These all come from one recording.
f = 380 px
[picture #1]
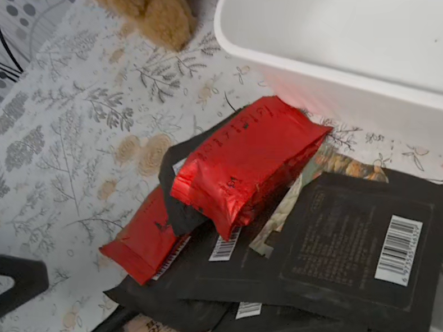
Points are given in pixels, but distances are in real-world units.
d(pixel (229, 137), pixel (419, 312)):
15.6 centimeters.
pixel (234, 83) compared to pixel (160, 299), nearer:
Pixel (160, 299).
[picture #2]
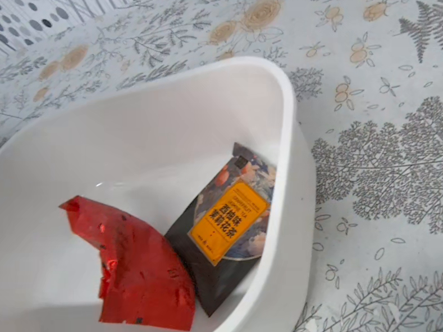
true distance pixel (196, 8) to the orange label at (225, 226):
27.6 centimeters.
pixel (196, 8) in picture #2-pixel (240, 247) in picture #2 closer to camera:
Pixel (240, 247) in picture #2.
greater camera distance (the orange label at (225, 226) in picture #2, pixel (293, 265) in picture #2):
The orange label at (225, 226) in picture #2.
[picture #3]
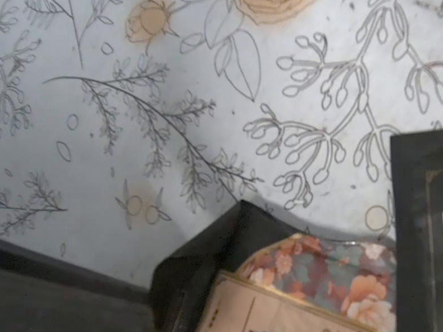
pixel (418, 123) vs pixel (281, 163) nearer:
Pixel (418, 123).
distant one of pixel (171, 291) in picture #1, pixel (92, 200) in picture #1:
Pixel (92, 200) in picture #1.
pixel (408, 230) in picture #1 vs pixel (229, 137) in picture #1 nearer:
Pixel (408, 230) in picture #1.
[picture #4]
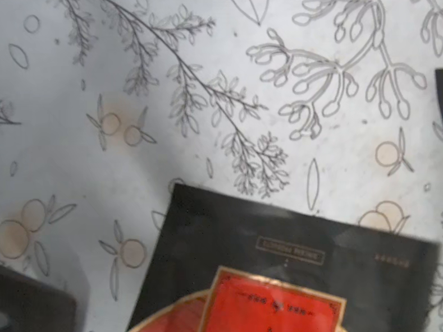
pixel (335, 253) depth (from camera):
10.0 centimeters.
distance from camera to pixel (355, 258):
9.7 centimeters.
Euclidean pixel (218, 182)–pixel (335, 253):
4.1 centimeters.
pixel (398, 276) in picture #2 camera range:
17.6 centimeters.
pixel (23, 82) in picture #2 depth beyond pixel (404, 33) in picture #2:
31.5 centimeters.
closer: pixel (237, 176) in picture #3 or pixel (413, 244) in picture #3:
Pixel (413, 244) in picture #3.
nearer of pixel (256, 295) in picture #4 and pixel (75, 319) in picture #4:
Pixel (256, 295) in picture #4.
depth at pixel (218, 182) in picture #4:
12.0 centimeters.
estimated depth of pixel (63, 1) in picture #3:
20.0 centimeters.
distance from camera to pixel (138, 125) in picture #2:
30.2 centimeters.
